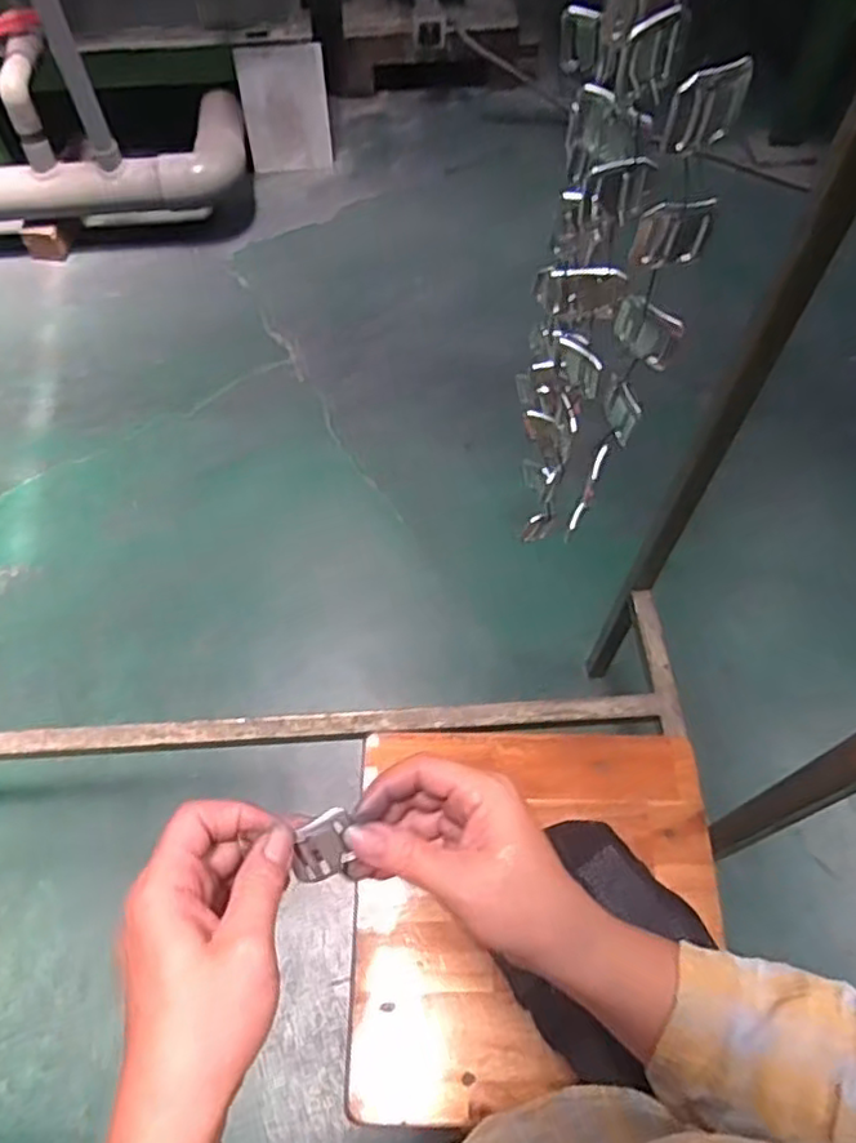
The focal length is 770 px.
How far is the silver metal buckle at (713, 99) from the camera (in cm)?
29.0
